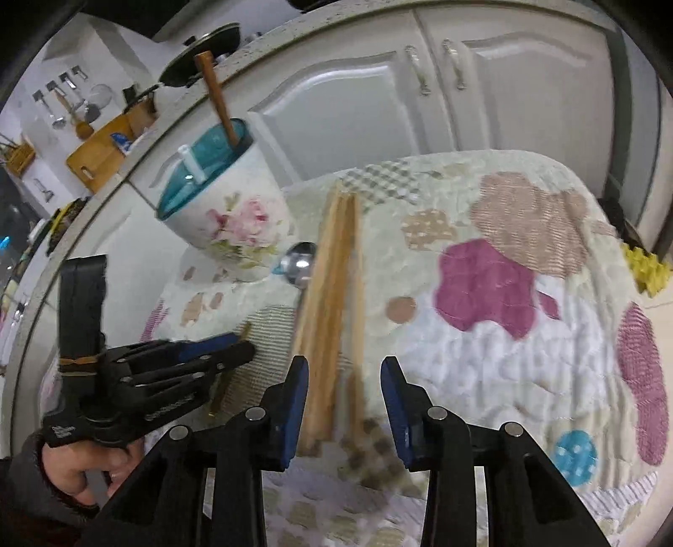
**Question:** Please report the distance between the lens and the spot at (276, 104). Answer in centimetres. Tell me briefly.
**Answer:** It's about 40.6 centimetres away.

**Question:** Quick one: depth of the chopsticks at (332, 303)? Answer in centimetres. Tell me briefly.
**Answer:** Maybe 18.9 centimetres.

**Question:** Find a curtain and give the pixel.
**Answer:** I can't find the curtain in this picture.

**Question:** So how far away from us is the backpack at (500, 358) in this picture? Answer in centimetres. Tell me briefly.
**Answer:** I can't see the backpack here.

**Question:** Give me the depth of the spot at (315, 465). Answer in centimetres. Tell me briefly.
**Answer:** 13.5 centimetres or so.

